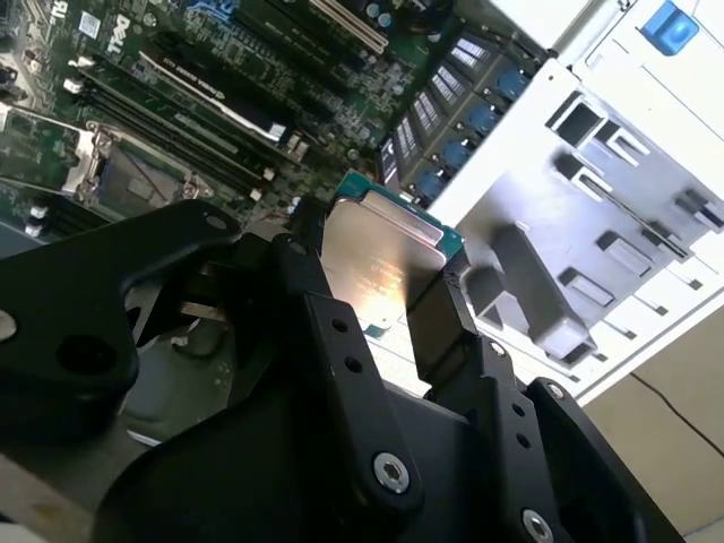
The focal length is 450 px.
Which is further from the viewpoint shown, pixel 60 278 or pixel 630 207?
pixel 630 207

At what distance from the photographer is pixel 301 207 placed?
0.142 meters

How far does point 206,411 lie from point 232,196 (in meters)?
0.175

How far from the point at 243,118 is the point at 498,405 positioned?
0.232 m

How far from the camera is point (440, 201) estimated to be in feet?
0.681

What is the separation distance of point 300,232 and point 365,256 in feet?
0.090

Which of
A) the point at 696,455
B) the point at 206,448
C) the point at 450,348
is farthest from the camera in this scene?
the point at 696,455

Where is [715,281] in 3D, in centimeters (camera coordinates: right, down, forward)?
(35.5, 1.0, 44.3)

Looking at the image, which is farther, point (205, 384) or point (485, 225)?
point (485, 225)

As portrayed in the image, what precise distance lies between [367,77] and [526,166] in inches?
6.05

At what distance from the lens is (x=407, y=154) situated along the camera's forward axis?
0.266 metres

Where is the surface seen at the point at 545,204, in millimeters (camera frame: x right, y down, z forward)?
(162, -58, 391)

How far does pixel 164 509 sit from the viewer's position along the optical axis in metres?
0.053

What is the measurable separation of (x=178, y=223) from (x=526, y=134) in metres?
0.151

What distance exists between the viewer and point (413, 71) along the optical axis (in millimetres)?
316

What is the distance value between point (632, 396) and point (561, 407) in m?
1.969

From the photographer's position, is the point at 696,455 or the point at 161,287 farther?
the point at 696,455

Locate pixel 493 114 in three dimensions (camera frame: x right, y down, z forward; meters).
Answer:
(0.063, -0.074, 0.212)

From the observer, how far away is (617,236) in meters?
0.398

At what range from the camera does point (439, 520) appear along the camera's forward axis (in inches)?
2.63

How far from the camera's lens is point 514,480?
2.88 inches

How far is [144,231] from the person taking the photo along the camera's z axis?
0.301 ft

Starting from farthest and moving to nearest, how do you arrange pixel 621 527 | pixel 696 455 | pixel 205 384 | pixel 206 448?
pixel 696 455, pixel 205 384, pixel 621 527, pixel 206 448
